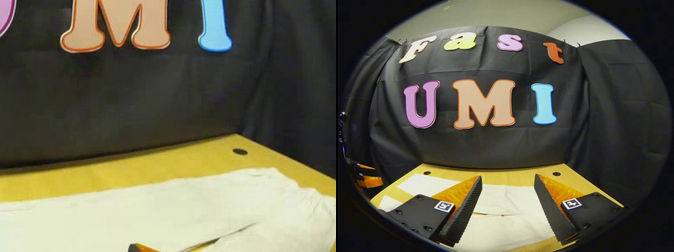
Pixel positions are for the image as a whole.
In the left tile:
Operator: Find the difference in distance from the camera, pixel x=37, y=129 versus the white trousers @ x=98, y=229. (Unit: meters)
Robot: 0.124 m
Operator: Of pixel x=45, y=189 and the wooden table @ x=115, y=164, which is a longer way from the camera?
Robot: the wooden table @ x=115, y=164
Operator: Depth comparison between pixel x=190, y=136 and pixel x=252, y=101: which is farther?
Robot: pixel x=252, y=101
